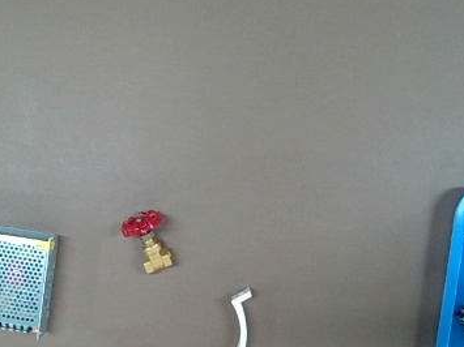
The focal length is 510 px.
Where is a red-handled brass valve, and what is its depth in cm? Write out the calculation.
Location: (141, 226)
Opposite edges: (138, 216), (160, 269)
Size in pixels = sqrt((160 - 138)**2 + (269 - 216)**2) = 57 px
True size ~ 7.1 cm
Depth = focal length * true size / size in pixels = 510 * 7.1 / 57 = 63.5 cm
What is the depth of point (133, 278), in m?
0.650
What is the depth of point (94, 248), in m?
0.649
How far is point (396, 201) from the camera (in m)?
0.625
